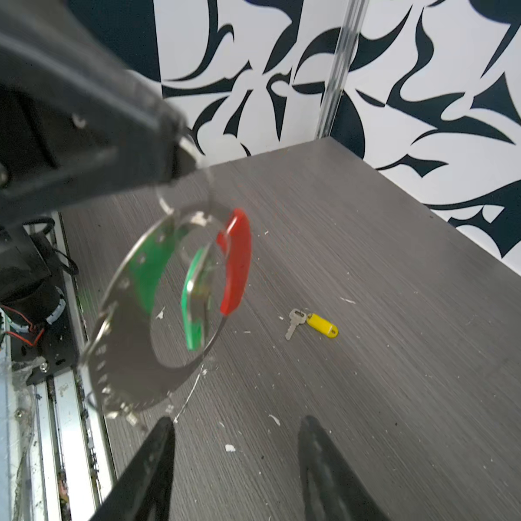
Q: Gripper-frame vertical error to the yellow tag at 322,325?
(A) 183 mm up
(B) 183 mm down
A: B
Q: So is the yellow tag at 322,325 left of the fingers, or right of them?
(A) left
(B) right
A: B
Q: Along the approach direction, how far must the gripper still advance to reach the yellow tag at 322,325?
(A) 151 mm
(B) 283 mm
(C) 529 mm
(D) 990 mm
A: B
